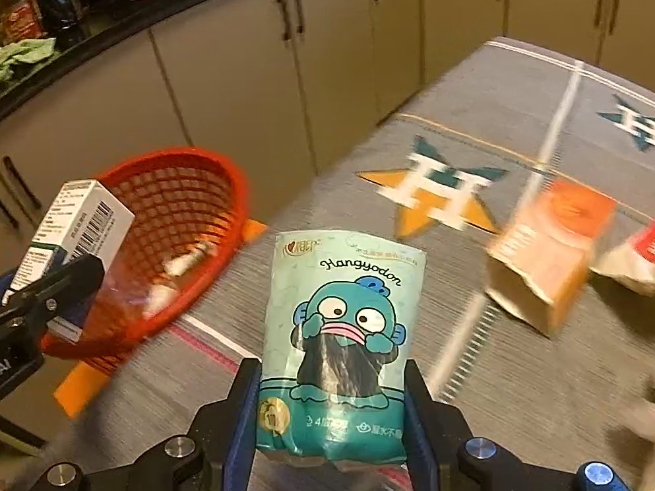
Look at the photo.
Q1. Is the teal tissue pack at (345, 292)'s width bigger than 7 centimeters? Answer yes or no.
A1. no

